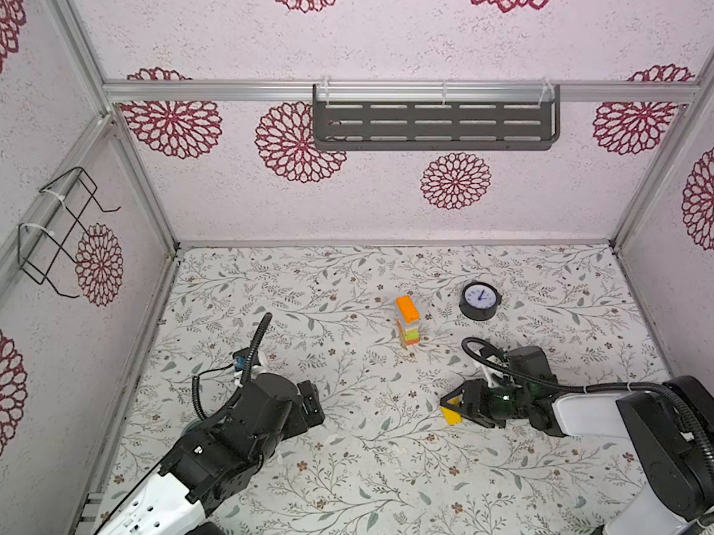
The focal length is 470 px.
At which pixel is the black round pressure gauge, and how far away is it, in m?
(480, 300), 1.093 m
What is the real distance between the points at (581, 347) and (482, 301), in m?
0.24
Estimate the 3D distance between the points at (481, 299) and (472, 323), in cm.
6.3
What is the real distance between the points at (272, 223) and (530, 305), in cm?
67.9
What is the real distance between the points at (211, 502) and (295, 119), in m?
0.77
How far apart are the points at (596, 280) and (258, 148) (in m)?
0.87
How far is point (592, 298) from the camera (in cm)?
113.1
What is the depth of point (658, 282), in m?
1.12
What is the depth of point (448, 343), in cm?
104.8
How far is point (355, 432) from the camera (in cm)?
91.8
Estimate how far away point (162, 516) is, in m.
0.49
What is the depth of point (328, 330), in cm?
106.9
